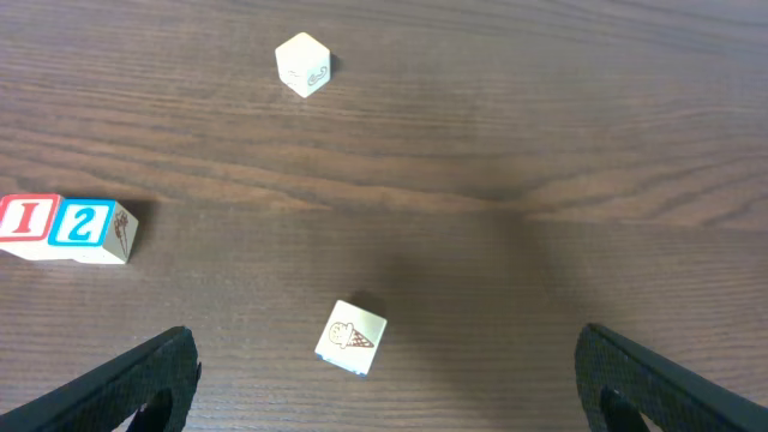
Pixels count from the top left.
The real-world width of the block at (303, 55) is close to 0.044 metres.
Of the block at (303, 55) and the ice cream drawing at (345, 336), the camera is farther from the block.
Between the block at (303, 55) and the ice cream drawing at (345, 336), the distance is 0.204 metres.
